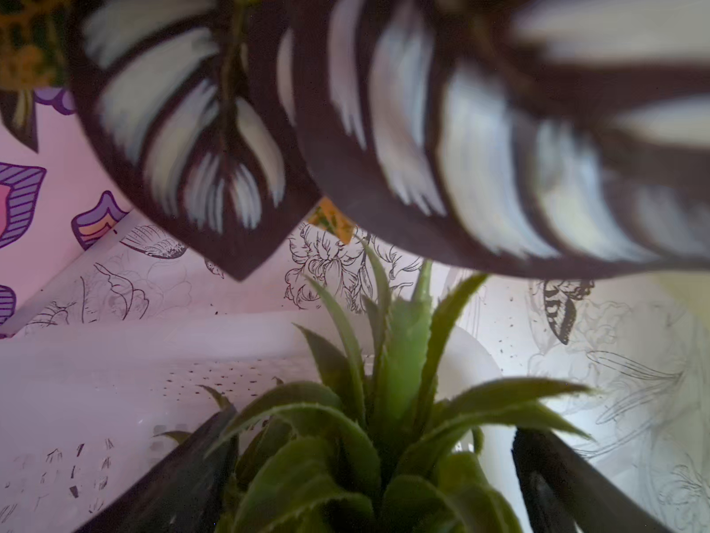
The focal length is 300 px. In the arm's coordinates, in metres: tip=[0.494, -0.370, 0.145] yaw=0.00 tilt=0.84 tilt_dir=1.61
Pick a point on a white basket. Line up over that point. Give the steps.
White basket: pixel (51, 472)
Spot straight below the gripper: (384, 406)
Gap right in the image: about -0.232 m
Gap up in the image: about -0.040 m
Image right, in the arm's axes = (cos(yaw), sin(yaw)) = (cos(0.00), sin(0.00)) = (1.000, 0.000)
Image up, in the arm's axes = (-sin(yaw), cos(yaw)) = (0.000, 1.000)
Move = gap right * image right + gap up * image up = -0.232 * (1.000, 0.000) + (-0.040) * (0.000, 1.000) = (-0.232, -0.040) m
Target = tip + move = (0.494, -0.370) + (-0.232, -0.040) = (0.262, -0.410) m
Length of the move = sqrt((-0.232)^2 + (-0.040)^2) = 0.235 m
Lined up before the move (within 0.02 m)? 0.235 >= 0.02, so no
